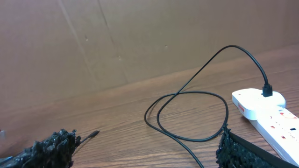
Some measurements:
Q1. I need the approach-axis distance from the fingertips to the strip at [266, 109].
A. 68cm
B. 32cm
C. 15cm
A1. C.

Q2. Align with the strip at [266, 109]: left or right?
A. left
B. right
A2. B.

